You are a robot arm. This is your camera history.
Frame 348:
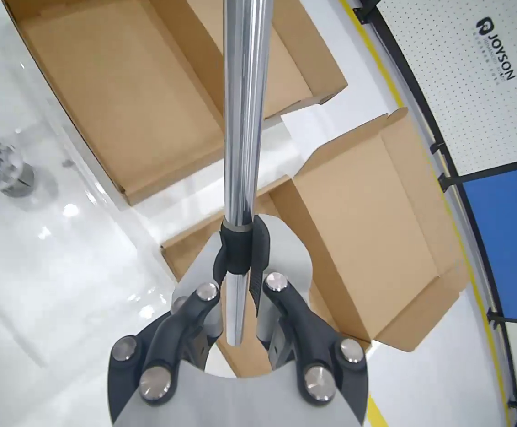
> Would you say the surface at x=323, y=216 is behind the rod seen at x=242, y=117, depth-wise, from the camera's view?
Yes
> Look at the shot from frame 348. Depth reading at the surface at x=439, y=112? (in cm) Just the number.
157
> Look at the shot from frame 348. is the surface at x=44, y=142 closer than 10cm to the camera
No
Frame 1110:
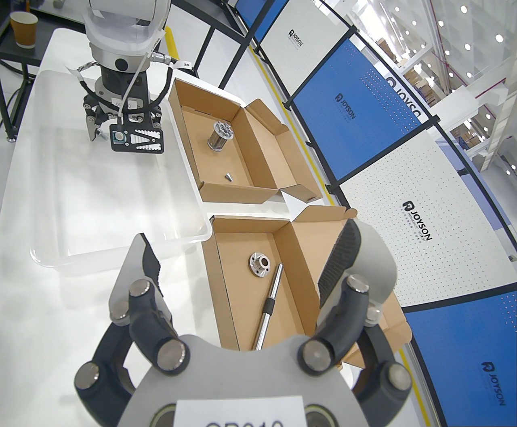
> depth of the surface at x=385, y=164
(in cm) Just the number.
192
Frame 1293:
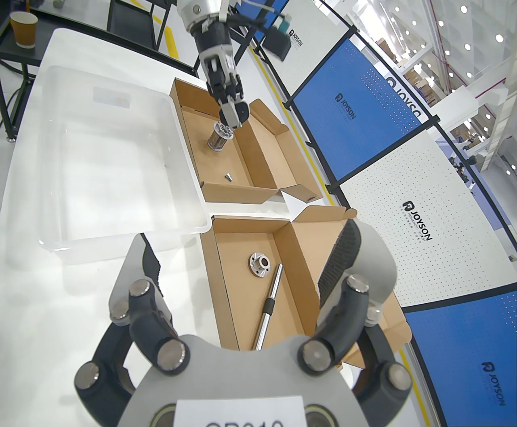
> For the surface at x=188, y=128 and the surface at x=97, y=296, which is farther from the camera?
surface at x=188, y=128
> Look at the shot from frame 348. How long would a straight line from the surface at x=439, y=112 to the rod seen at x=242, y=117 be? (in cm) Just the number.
209
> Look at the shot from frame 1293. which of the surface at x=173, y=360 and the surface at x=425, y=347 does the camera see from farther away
surface at x=425, y=347
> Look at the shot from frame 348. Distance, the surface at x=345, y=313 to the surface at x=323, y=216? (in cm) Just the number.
17
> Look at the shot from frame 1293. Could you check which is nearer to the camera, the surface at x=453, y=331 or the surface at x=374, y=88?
surface at x=453, y=331
